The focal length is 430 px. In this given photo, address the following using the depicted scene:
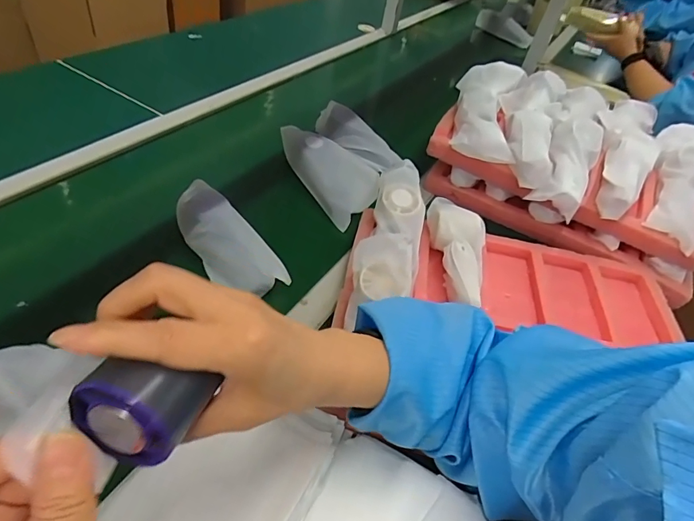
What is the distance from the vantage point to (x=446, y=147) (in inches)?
25.85

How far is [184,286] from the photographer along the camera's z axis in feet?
0.717

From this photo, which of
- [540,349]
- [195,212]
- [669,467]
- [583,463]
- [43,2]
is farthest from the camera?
[43,2]

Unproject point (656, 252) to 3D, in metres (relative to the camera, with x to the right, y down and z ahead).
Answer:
(0.442, -0.012, 0.621)

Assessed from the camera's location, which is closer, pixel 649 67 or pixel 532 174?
pixel 532 174

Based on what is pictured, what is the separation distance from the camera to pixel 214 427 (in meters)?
0.240

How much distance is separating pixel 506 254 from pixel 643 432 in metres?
0.433

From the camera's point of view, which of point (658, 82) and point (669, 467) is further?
point (658, 82)

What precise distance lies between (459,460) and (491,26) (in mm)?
1429

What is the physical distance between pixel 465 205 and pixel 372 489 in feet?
1.587

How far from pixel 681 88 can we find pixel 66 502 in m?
1.321

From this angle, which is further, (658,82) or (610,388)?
(658,82)

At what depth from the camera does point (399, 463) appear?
376 millimetres

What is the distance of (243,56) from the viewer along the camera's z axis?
108.3cm

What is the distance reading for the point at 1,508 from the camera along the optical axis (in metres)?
0.177

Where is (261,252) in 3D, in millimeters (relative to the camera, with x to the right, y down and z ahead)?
(-106, -10, 538)

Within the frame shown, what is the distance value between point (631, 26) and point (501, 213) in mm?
856

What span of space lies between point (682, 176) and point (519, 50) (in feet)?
3.138

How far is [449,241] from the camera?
57.1 cm

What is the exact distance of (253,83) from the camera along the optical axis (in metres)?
0.847

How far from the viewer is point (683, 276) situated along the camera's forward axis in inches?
24.65

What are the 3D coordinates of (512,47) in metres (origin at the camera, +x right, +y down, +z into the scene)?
(0.528, -0.678, 1.387)

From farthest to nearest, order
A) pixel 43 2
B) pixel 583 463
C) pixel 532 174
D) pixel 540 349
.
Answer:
1. pixel 43 2
2. pixel 532 174
3. pixel 540 349
4. pixel 583 463
